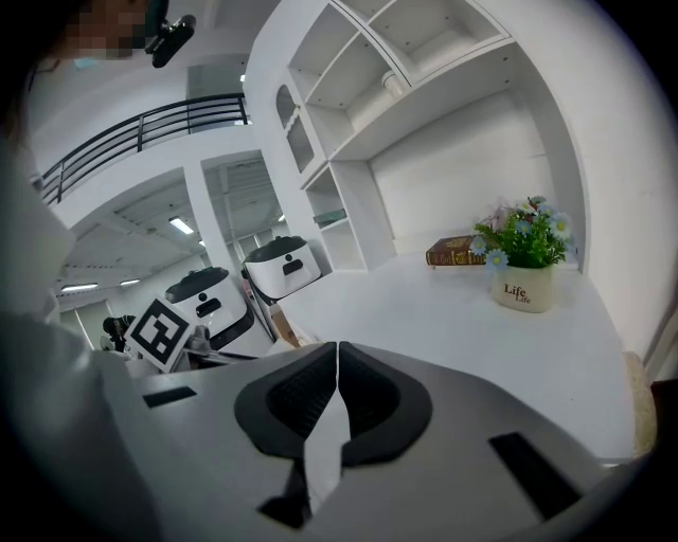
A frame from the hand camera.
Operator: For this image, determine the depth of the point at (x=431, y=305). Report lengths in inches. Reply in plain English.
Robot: From where the picture was taken, the point at (x=431, y=305) is about 12.9 inches away.
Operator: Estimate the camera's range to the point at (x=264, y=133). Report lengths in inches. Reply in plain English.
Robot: In camera coordinates, the point at (x=264, y=133) has a depth of 56.4 inches.
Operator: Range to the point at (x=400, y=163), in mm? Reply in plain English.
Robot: In this image, the depth of the point at (x=400, y=163) is roughly 599 millimetres.
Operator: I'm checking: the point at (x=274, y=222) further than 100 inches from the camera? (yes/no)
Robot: Yes
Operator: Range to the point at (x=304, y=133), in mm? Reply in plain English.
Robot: The camera is separated from the point at (x=304, y=133) by 605 millimetres.
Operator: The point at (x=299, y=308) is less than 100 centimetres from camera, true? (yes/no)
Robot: Yes
